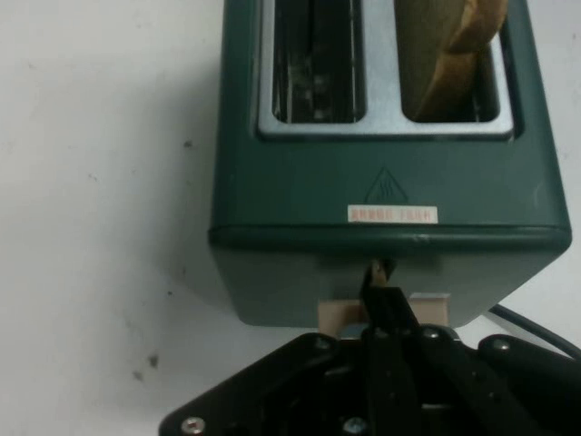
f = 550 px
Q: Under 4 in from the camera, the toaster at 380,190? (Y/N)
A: N.
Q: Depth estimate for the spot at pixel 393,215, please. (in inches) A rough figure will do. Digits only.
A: 7
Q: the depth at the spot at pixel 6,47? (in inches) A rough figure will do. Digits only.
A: 16
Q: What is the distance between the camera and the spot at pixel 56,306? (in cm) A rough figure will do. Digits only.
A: 34
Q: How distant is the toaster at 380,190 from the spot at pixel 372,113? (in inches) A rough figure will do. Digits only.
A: 1
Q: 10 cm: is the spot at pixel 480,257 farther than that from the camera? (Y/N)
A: Y.
